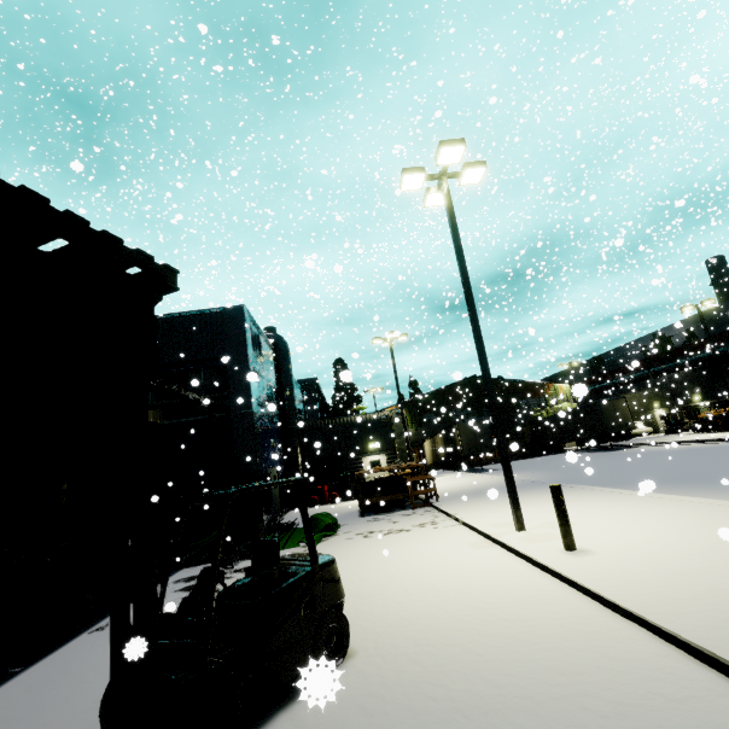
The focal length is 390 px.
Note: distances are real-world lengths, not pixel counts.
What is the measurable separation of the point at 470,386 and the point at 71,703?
45.7 meters

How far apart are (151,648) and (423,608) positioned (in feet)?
12.8

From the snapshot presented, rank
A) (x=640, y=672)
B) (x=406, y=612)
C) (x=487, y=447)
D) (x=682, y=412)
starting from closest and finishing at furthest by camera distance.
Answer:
(x=640, y=672), (x=406, y=612), (x=487, y=447), (x=682, y=412)

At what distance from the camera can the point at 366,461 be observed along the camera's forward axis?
24.8 m

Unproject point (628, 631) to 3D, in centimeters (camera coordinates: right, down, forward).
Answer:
(298, 304, 428)

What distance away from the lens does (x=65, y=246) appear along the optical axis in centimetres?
329

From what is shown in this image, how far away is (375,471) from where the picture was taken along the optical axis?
15992 mm

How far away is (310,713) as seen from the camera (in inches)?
146

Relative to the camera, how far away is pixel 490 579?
6.56 metres

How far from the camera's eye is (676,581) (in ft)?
16.5

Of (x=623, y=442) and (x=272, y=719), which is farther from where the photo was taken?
(x=623, y=442)

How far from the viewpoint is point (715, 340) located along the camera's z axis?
35.9m

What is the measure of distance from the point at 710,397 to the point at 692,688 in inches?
1797

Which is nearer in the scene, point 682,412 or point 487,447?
point 487,447

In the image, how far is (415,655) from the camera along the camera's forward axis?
448cm

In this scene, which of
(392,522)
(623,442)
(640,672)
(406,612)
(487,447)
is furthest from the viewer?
(623,442)

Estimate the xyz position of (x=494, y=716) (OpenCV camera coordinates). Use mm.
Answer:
(1127, 3077, 3297)

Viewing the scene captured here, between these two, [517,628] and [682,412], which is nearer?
[517,628]

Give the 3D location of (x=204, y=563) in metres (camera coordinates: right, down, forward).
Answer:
(-4.75, 5.92, 11.39)

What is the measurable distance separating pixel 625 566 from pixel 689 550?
121cm

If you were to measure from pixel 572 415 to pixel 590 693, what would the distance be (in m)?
36.3

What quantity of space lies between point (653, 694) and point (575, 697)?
64 centimetres

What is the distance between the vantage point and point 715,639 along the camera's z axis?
3.64m
